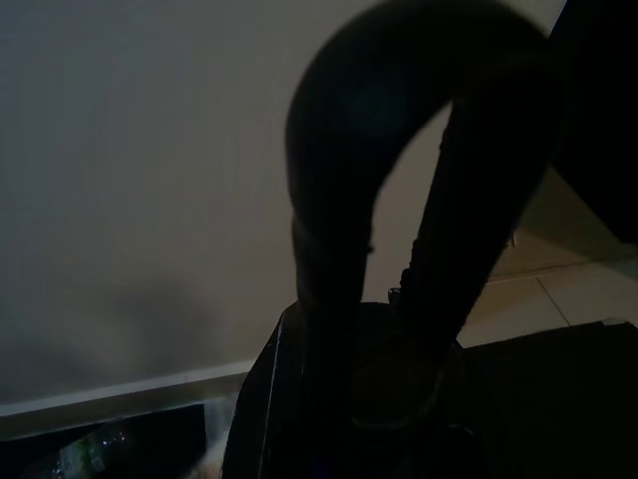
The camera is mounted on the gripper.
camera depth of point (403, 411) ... 6.7 cm.
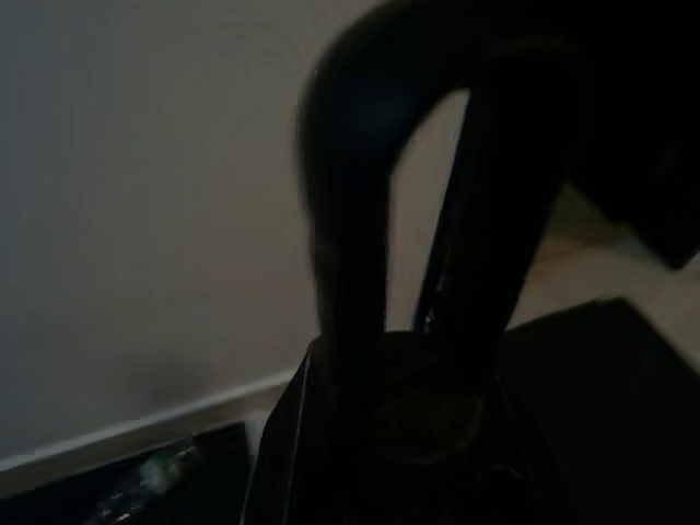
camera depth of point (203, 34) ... 39.8 cm.
